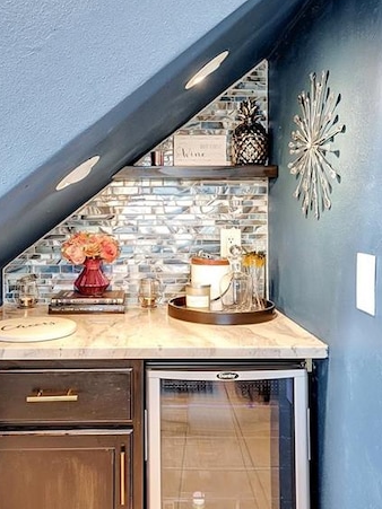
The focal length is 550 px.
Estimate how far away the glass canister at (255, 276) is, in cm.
219.7
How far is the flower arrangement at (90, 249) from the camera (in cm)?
230.1
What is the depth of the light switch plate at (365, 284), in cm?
136.8
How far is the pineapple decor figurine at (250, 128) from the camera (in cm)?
233.2
